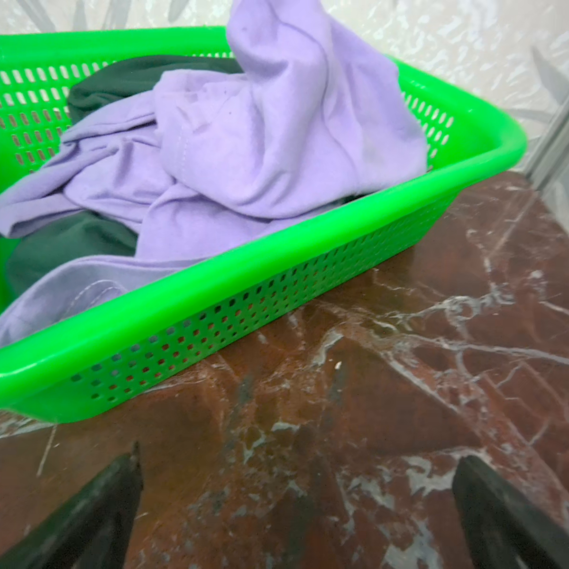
- With the gripper fixed, is moving the basket at (195, 340) to the right what it would take to align them? Return a boolean.
- true
- To line up sideways with the green tee at (71, 247), should the gripper move to the left or to the right?
- left
- In the picture, would the purple tee at (268, 148) be moved right or left to get to the green tee at (71, 247)?
- left
- With respect to the picture, does the green tee at (71, 247) head down or up to reach the purple tee at (268, 148)?
- up
- Which direction in the image, down or up, should the basket at (195, 340) be moved toward the purple tee at (268, 148)?
- up
